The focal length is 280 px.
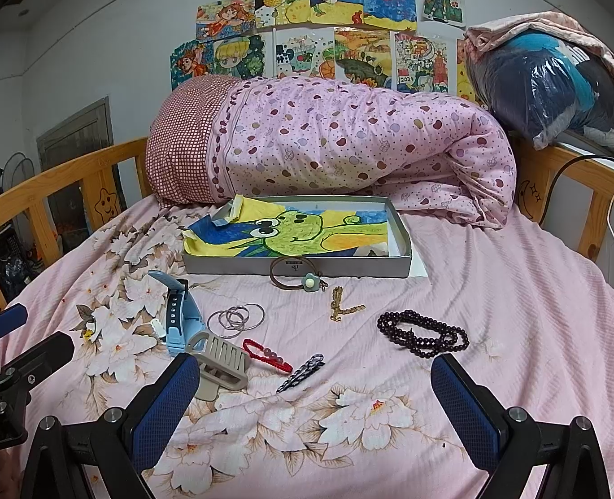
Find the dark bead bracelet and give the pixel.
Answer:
[424,333]

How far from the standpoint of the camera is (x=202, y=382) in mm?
234

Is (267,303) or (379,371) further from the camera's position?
(267,303)

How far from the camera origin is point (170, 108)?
662mm

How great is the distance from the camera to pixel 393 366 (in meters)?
0.241

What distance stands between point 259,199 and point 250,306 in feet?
1.085

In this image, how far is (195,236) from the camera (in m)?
0.453

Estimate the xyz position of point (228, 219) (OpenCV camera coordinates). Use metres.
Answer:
(-0.166, -0.066, 0.567)

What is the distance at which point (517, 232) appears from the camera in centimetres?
41.9

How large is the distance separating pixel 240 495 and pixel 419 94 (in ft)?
2.663

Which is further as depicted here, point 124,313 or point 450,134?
point 450,134

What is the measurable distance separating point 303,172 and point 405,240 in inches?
10.38

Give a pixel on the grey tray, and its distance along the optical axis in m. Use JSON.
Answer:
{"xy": [293, 270], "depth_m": 0.386}

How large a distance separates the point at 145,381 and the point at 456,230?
22.14 inches

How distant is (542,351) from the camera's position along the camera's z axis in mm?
201

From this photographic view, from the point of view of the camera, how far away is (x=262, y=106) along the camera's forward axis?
2.002 feet

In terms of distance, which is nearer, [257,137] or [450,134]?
[450,134]

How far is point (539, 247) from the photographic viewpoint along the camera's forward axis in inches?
14.44

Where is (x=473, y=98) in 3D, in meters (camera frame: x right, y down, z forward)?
(0.817, -0.787, 1.046)
